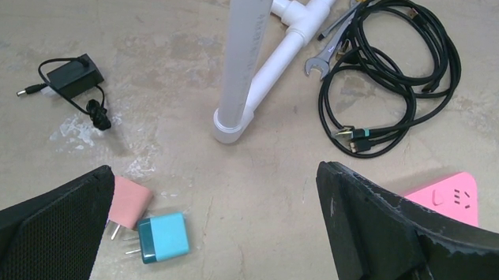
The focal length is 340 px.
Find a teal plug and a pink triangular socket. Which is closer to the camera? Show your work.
Teal plug: pixel (163, 231), depth ≈ 32.5 cm
Pink triangular socket: pixel (448, 196), depth ≈ 36.4 cm
Compare the depths: 32.5 < 36.4
Closer to the camera: teal plug
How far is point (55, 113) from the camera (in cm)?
38.7
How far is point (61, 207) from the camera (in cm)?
10.3
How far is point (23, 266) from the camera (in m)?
0.085
